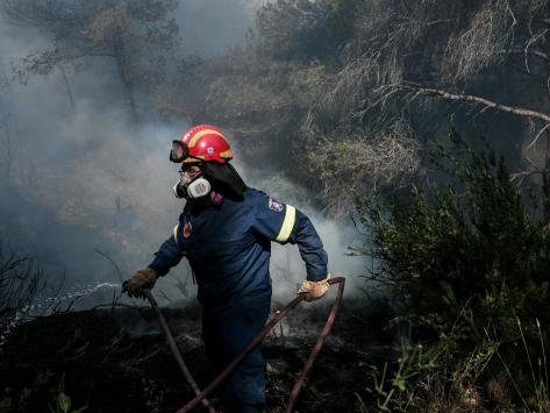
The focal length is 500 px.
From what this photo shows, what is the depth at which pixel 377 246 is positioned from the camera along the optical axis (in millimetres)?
4555

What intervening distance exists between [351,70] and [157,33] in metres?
13.6

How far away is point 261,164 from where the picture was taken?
20342 millimetres

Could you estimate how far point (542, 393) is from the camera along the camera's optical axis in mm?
2847

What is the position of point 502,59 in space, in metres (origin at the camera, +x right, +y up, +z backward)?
(5.51, 3.57, -12.94)

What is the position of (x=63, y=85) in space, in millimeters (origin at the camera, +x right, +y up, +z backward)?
(-16475, 9427, -37694)

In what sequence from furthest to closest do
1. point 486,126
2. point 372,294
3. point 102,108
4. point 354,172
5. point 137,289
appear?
point 102,108 > point 486,126 > point 354,172 > point 372,294 > point 137,289

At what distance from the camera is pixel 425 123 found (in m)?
15.9

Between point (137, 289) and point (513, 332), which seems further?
point (137, 289)

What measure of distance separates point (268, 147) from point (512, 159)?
8.56 meters

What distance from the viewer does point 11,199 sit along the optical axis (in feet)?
84.9

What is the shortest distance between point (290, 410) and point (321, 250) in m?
1.18

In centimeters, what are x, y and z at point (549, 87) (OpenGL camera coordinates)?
(662, 288, -1302)

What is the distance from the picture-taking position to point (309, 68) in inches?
695

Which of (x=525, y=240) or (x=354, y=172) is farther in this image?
(x=354, y=172)

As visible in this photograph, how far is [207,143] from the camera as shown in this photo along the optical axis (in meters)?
3.38

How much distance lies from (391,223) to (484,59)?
9.80 metres

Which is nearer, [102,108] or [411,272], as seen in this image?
[411,272]

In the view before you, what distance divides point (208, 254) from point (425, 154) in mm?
12736

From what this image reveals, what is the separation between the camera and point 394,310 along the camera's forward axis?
18.1 ft

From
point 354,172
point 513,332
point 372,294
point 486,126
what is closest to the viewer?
point 513,332

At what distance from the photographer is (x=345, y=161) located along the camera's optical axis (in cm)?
1299

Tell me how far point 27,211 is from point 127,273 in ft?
26.2
